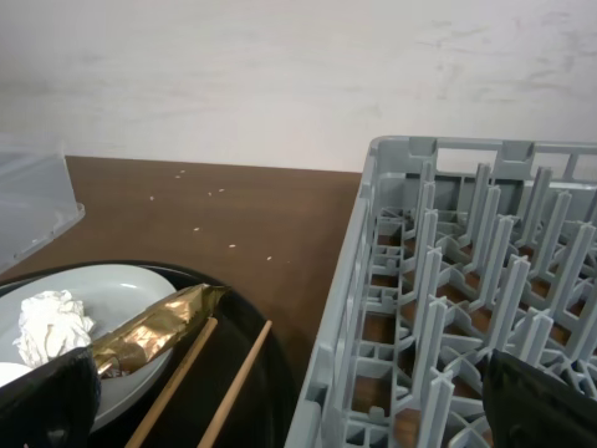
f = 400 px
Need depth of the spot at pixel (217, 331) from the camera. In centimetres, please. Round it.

33

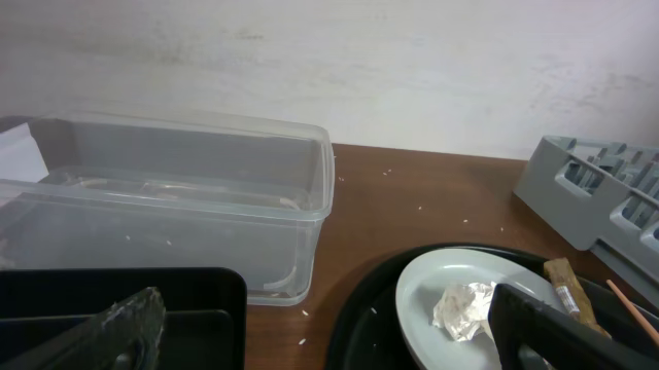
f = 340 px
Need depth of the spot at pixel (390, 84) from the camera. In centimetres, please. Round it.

60

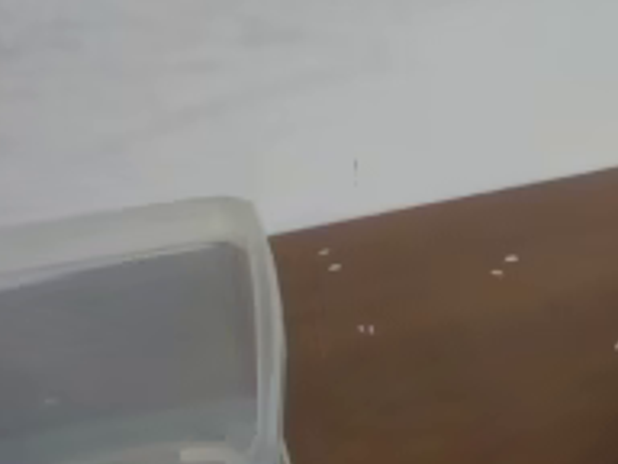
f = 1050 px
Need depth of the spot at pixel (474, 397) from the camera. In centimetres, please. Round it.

45

